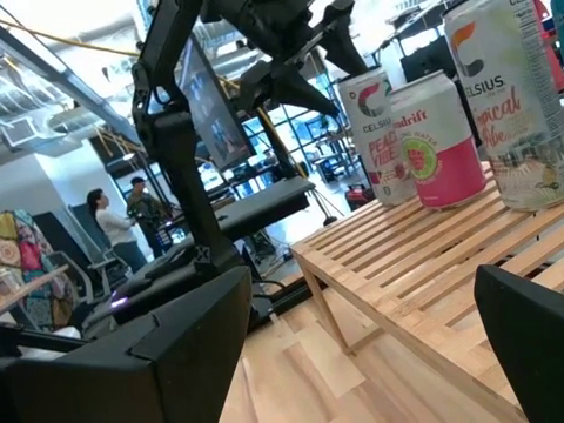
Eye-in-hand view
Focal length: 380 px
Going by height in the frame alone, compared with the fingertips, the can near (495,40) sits higher.
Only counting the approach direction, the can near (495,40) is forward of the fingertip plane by 173 millimetres.
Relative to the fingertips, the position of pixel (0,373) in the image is lower.
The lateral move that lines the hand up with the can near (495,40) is 96 millimetres right.
